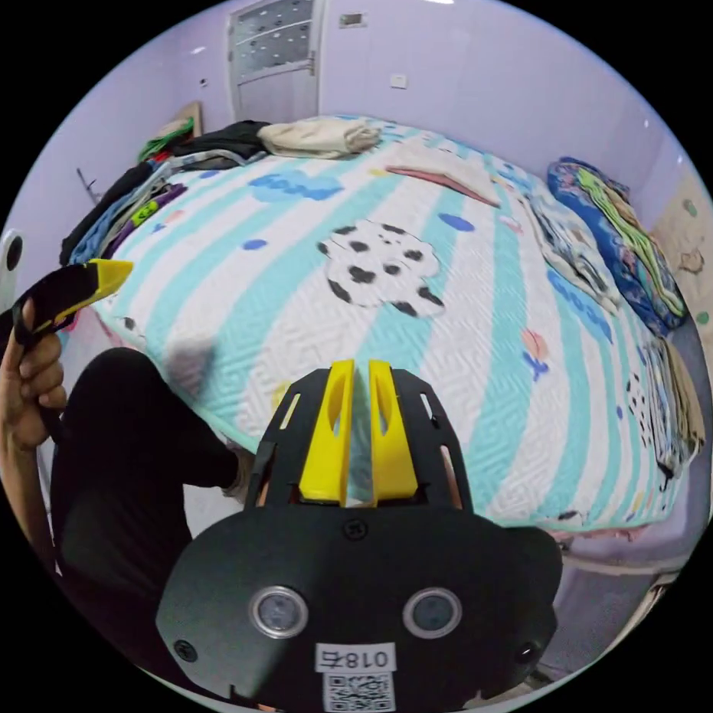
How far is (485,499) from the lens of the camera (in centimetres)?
18.0

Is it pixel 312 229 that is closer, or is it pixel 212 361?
pixel 212 361

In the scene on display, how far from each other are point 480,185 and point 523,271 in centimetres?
34.6

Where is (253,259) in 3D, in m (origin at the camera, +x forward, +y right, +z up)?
(0.271, -0.145, 0.138)

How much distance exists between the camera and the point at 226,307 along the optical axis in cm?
23.5

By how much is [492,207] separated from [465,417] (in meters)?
0.561

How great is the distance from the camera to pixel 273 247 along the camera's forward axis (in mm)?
285

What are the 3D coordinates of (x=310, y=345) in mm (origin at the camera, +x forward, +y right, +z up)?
(221, -47, 11)

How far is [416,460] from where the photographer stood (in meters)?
0.067

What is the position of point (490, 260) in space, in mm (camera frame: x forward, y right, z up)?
(324, 237, 173)

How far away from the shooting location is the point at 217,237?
0.968ft

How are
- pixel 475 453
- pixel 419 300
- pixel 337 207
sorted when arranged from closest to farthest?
1. pixel 475 453
2. pixel 419 300
3. pixel 337 207

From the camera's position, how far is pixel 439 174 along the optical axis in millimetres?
425

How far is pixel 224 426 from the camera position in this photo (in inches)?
8.20

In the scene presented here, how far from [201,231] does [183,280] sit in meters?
0.132

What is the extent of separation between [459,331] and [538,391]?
12.9 cm

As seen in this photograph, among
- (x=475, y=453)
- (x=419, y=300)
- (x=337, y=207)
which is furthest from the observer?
(x=337, y=207)

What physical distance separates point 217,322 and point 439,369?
0.849ft

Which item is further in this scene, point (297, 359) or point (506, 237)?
point (506, 237)

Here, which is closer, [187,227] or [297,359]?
[297,359]

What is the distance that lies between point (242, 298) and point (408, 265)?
22.9cm

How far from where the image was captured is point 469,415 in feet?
0.647

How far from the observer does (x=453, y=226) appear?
0.359 m
